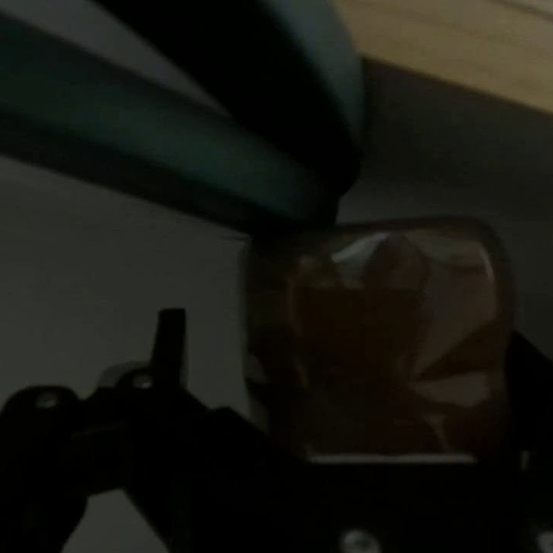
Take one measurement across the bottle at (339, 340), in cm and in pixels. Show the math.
Physical size ≈ 6.0 cm
Endpoints: (243, 341), (509, 339)
Size in pixels = sqrt((509 - 243)^2 + (341 - 339)^2) = 266 px
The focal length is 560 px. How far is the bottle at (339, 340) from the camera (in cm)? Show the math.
Distance from the camera = focal length * physical size / size in pixels = 560 * 6.0 / 266 = 12.6 cm
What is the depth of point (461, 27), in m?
0.108
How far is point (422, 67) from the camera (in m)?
0.113
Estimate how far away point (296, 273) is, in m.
0.131
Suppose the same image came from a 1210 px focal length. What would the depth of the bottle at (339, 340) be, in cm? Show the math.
Distance from the camera = focal length * physical size / size in pixels = 1210 * 6.0 / 266 = 27.3 cm
